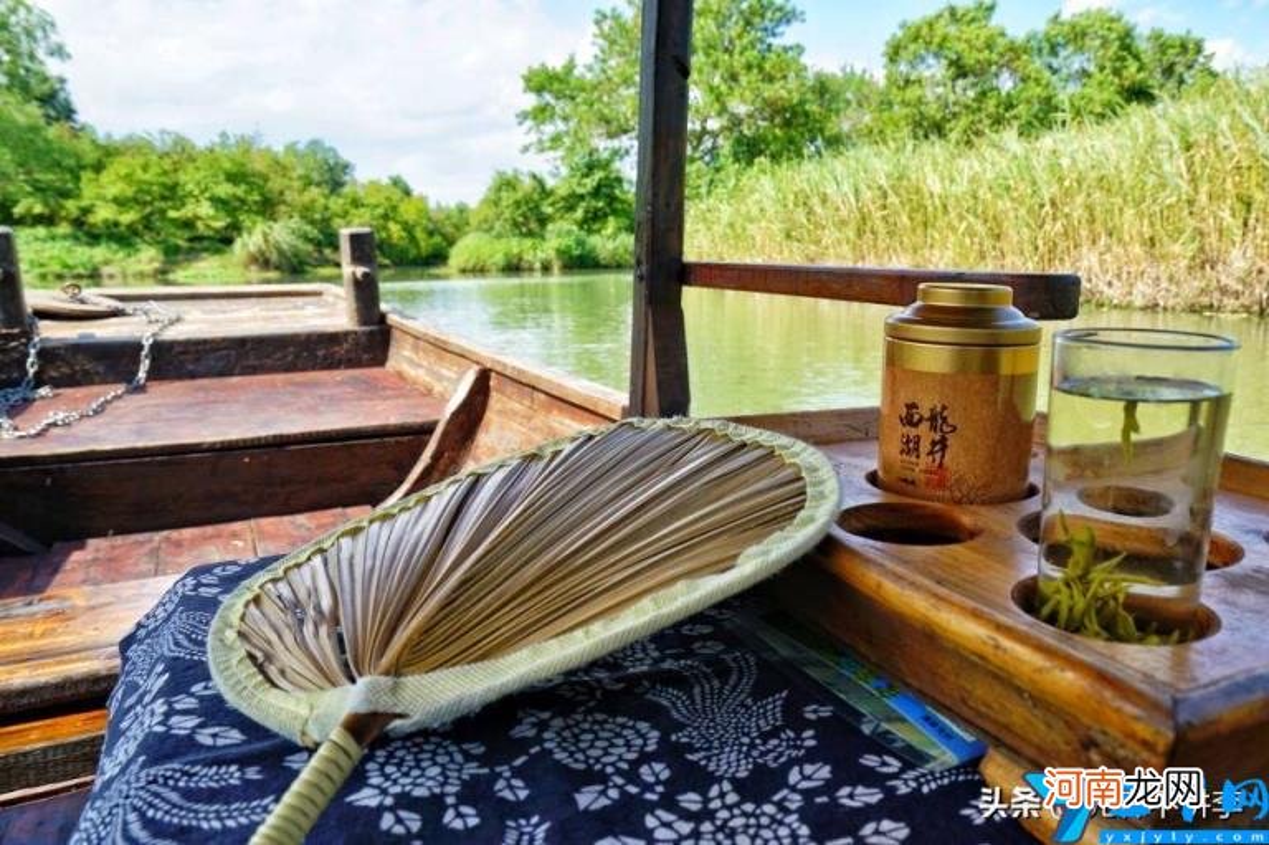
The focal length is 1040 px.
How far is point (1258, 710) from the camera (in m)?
0.371
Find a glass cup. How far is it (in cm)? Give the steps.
Location: (1131, 478)
Endpoints: (1111, 637), (1150, 329)
Size in pixels = sqrt((1150 - 1111)^2 + (637 - 329)^2) = 310 px
Physical size ≈ 13.5 cm
Distance = focal length * physical size / size in pixels = 1040 * 13.5 / 310 = 45.3 cm
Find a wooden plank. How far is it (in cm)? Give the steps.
Location: (884, 285)
Endpoints: (683, 275), (1076, 295)
Size in pixels = sqrt((1076 - 683)^2 + (295 - 275)^2) = 394 px
Physical size ≈ 27.8 cm
Distance = focal length * physical size / size in pixels = 1040 * 27.8 / 394 = 73.4 cm
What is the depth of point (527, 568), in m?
0.521
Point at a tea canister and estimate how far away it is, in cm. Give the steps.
Location: (959, 396)
Endpoints: (949, 500), (967, 285)
Size in pixels = sqrt((967 - 949)^2 + (500 - 285)^2) = 216 px
Physical size ≈ 12.1 cm
Distance = focal length * physical size / size in pixels = 1040 * 12.1 / 216 = 58.3 cm
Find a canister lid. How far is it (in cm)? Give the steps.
Location: (964, 316)
Endpoints: (886, 318), (1038, 324)
Size in pixels = sqrt((1038 - 886)^2 + (324 - 318)^2) = 152 px
Physical size ≈ 8.4 cm
Distance = focal length * physical size / size in pixels = 1040 * 8.4 / 152 = 57.5 cm
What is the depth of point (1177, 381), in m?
0.452
